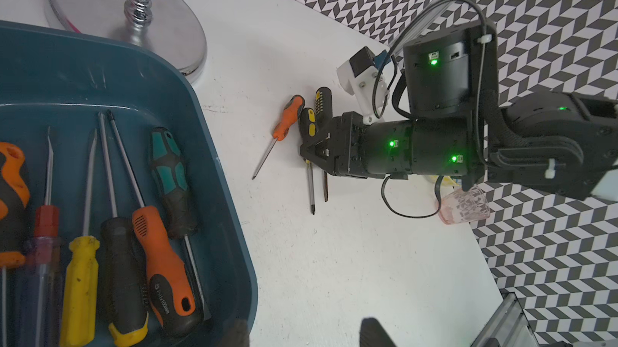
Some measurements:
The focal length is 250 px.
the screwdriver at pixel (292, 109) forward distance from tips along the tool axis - 32 cm
